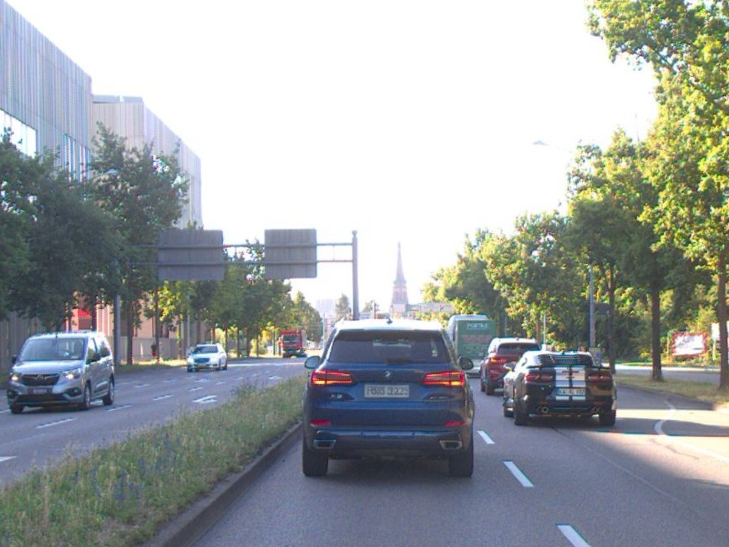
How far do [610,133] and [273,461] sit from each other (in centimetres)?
3325

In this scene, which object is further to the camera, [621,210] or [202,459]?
[621,210]

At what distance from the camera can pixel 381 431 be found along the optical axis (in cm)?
1420

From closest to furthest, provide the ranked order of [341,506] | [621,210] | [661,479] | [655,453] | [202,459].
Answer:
[341,506], [202,459], [661,479], [655,453], [621,210]

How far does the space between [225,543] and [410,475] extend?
18.0 feet

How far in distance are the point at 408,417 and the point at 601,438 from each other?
305 inches

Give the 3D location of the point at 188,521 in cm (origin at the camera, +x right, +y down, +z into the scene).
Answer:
(-135, 181, 1035)

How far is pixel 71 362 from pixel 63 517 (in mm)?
22848

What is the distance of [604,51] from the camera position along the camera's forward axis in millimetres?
27624

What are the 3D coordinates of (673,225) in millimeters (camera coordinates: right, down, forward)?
(8305, -1257, 35966)

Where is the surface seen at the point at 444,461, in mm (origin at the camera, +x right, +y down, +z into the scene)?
(908, 2025, 15142)

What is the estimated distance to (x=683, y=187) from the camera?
35026 mm

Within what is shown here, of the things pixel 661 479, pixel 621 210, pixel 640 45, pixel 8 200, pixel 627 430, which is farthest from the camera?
pixel 8 200

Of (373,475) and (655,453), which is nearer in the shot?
(373,475)

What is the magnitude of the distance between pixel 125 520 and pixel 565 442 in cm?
1185

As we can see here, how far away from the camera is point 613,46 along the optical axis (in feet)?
91.8

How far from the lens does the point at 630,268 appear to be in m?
46.5

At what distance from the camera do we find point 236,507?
12616 millimetres

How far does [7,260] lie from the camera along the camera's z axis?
55.8 meters

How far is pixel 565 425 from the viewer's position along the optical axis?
24818 mm

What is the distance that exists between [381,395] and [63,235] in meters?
51.9

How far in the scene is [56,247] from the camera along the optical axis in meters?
64.8

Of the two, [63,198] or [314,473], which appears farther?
[63,198]
